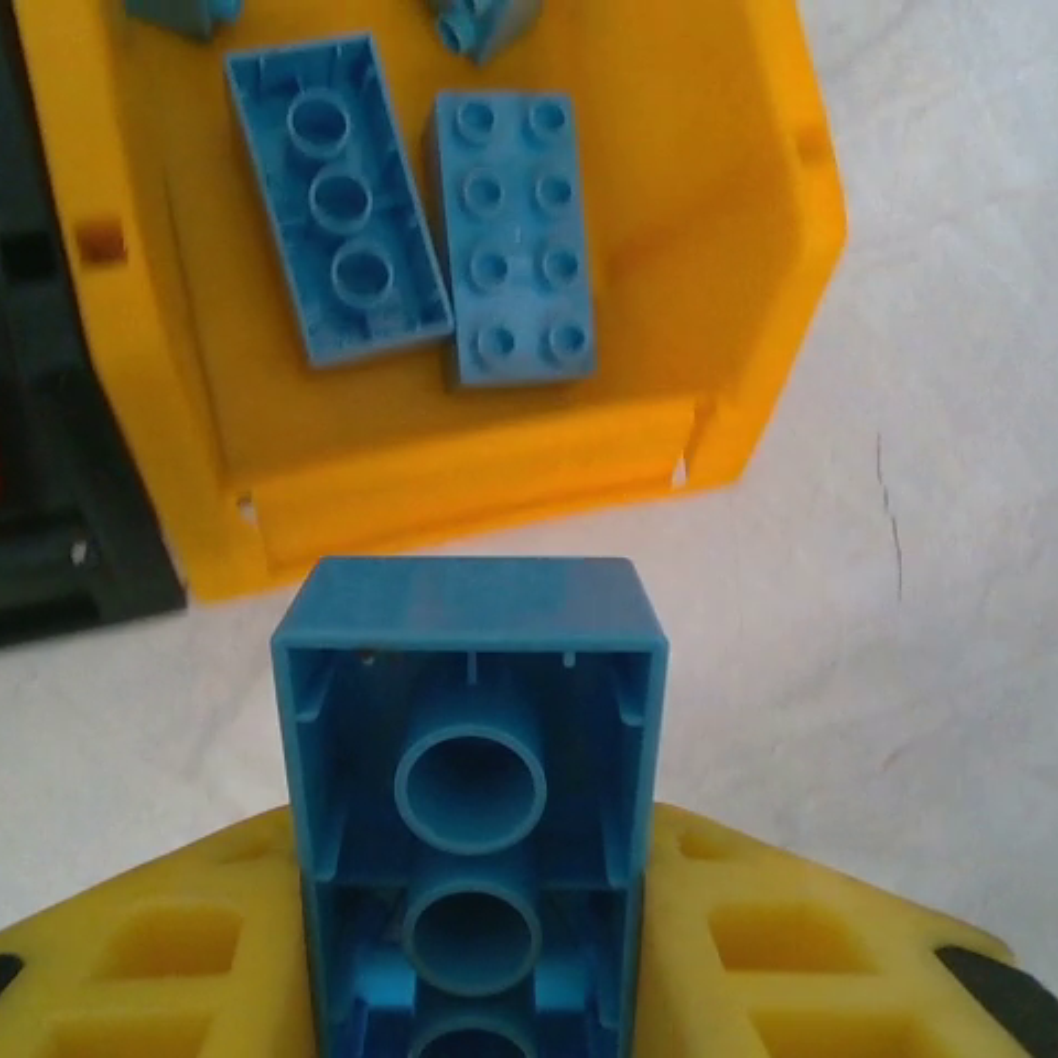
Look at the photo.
Prompt: Where would the glossy yellow bin at pixel <730, 197> land, bottom or top, once the image is given a quarter-turn clockwise?
Options: bottom | top
Response: bottom

Prompt: If a scanner moves across this frame left to right, which of the blue lego at pixel <314, 100> or the blue brick at pixel <501, 148> gets scanned earlier?
Options: the blue lego | the blue brick
Response: the blue lego

Prompt: If the camera were pointing due north, would the blue brick at pixel <501, 148> be west or east of the blue lego at pixel <314, 100>?
Options: west | east
Response: east

Prompt: If this photo were flipped vertically, which side would the glossy yellow bin at pixel <730, 197> be on, left or right?
Options: right | left
Response: right

